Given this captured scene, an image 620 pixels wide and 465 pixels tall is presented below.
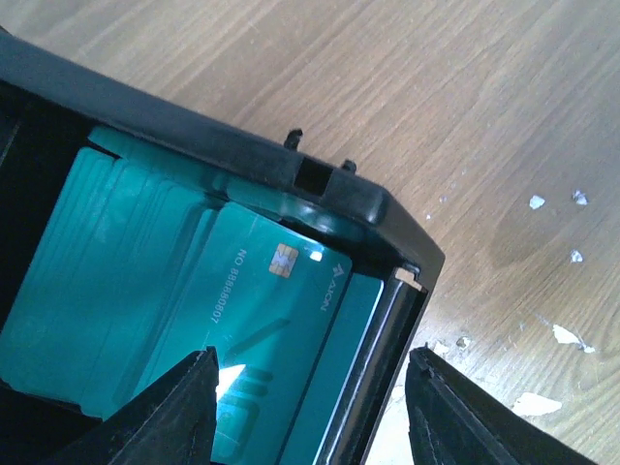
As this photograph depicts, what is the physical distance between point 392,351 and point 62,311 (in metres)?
0.116

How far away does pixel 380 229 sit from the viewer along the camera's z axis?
0.088m

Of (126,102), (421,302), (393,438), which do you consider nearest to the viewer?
(126,102)

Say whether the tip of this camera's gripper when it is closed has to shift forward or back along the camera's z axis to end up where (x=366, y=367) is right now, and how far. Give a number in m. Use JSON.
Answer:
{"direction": "forward", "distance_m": 0.022}

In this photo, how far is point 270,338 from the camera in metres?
0.138

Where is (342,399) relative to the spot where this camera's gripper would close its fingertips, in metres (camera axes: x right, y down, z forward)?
(0.010, 0.016, 0.021)

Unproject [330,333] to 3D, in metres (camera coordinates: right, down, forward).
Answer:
(0.008, 0.035, 0.139)

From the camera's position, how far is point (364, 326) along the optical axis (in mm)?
119

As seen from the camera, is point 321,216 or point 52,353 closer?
point 321,216

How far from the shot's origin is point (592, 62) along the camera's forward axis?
176 mm

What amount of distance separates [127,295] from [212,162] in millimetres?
78

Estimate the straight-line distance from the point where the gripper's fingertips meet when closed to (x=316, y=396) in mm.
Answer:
39

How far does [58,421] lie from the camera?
0.439 feet

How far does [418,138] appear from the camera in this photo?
0.548 ft

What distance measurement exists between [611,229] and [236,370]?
0.179 metres

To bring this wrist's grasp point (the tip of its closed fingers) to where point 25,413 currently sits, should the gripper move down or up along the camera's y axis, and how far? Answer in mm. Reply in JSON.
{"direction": "down", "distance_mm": 29}

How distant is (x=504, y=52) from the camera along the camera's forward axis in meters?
0.172

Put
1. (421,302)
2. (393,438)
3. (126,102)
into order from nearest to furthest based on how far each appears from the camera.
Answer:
(126,102), (421,302), (393,438)

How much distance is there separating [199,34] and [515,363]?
19.9 cm

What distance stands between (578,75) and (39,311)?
24.7 cm

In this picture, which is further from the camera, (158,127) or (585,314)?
(585,314)

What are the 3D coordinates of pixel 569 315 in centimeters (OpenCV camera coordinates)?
(11.9, 3.6, 17.2)

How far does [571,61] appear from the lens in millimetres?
175

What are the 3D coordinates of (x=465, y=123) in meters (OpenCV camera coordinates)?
(0.070, -0.051, 0.169)

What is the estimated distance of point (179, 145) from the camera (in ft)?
0.261

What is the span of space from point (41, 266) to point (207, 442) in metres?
0.093

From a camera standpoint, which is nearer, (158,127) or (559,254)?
(158,127)
